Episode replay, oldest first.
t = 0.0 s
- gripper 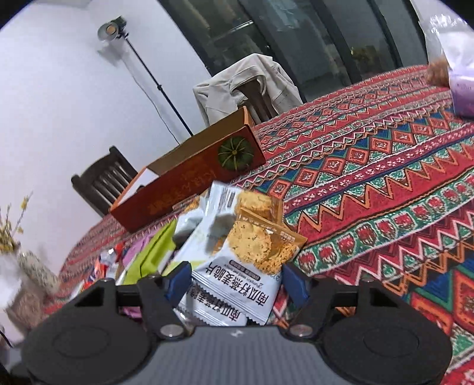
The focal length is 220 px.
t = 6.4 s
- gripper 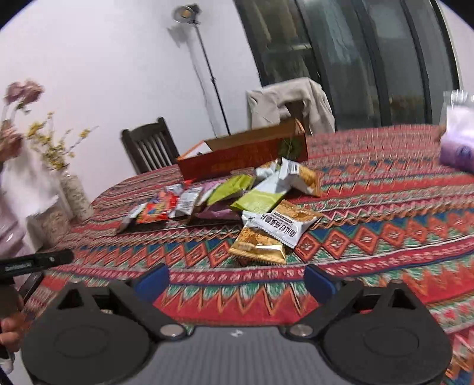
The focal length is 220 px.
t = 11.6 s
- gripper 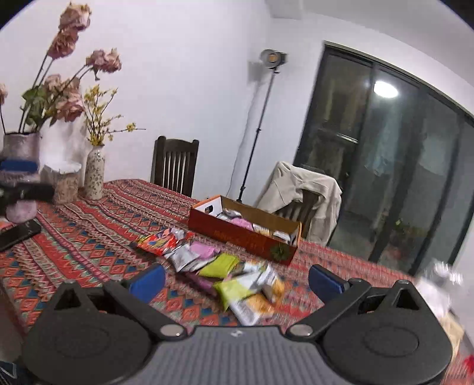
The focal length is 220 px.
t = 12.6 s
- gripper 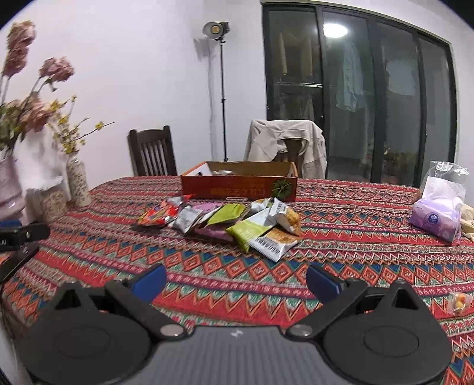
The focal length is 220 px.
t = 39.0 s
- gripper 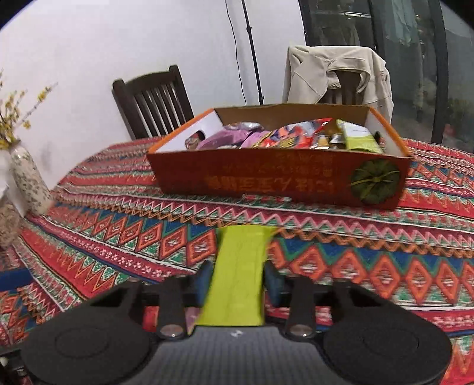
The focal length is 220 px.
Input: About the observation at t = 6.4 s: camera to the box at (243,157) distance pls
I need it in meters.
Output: The camera is 0.515 meters from the box at (243,157).
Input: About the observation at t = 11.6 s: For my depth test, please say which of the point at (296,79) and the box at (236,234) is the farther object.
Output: The point at (296,79), I'd say.
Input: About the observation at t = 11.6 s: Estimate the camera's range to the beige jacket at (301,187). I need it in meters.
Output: I'd say 1.415 meters.
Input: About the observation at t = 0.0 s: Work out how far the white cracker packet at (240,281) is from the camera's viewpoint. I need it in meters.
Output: It's 0.153 meters away.
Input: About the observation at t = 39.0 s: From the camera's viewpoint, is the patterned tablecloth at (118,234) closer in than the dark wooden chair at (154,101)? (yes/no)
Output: yes
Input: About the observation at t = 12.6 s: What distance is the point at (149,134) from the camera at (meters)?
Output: About 1.128 meters from the camera.
